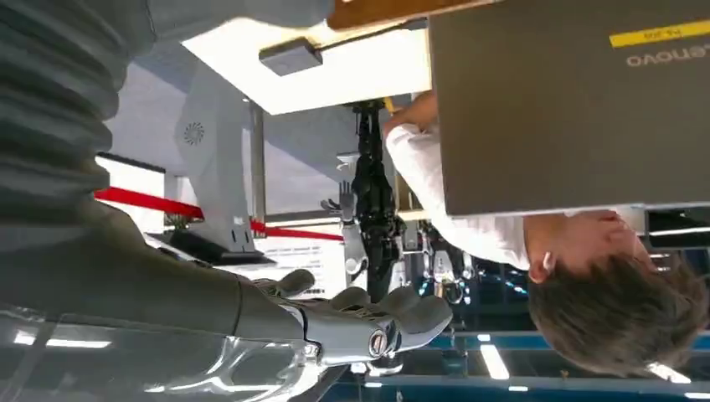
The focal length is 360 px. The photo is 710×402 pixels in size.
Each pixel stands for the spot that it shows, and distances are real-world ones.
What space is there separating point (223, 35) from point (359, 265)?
1.573m

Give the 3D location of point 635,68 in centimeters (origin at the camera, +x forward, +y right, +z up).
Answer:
(28.8, 22.4, 10.9)

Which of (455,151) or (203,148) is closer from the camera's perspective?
(455,151)

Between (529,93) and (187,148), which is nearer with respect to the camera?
(529,93)

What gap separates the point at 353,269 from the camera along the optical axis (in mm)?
1893

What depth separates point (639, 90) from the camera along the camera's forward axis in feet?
0.920

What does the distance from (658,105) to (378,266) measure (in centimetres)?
180.3

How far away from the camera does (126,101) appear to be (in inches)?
89.05

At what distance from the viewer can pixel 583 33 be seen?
1.018 ft

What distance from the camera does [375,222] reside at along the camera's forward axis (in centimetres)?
210.4

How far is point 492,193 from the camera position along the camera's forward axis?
273 millimetres

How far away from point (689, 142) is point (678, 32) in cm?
10.3

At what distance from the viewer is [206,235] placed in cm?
133.2

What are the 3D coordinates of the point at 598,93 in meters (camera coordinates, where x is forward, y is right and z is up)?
(0.287, 0.194, 0.088)

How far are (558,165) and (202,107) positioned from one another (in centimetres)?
142.2

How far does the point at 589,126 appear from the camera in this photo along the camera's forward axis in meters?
0.279

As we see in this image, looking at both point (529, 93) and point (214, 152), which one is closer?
point (529, 93)

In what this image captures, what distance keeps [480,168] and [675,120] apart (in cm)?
14.4

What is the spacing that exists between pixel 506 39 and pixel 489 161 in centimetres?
12.6

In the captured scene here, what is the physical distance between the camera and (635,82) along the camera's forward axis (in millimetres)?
284

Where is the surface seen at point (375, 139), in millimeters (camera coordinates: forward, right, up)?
(2238, 123, 395)
